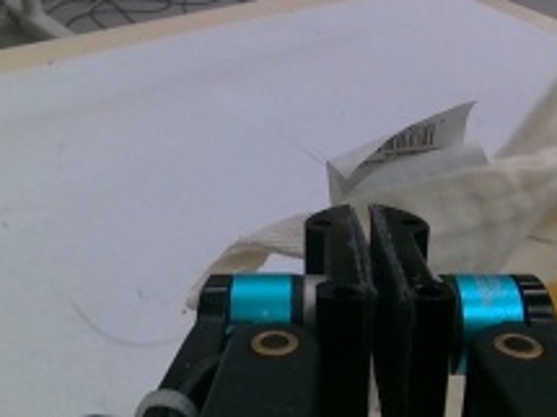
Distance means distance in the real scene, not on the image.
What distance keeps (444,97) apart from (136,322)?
269mm

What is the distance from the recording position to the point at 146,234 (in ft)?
0.800

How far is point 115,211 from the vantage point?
0.834ft

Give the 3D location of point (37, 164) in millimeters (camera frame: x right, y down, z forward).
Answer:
(-116, -21, 277)

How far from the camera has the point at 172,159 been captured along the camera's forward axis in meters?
0.290

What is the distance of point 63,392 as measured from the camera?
182 millimetres

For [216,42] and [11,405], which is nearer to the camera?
[11,405]

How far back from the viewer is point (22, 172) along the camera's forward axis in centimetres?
27.1

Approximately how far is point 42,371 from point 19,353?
12 mm

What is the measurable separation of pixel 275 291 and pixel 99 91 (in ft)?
0.938

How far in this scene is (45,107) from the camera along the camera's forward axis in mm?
319

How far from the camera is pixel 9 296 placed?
0.693ft

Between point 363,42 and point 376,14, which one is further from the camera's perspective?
point 376,14

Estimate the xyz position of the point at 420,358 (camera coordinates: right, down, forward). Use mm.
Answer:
(20, 21, 76)

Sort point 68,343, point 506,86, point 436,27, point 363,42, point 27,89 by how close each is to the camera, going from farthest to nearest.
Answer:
point 436,27, point 363,42, point 506,86, point 27,89, point 68,343

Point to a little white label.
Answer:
[405, 151]

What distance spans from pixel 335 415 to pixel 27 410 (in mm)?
134

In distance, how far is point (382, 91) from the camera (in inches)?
14.81
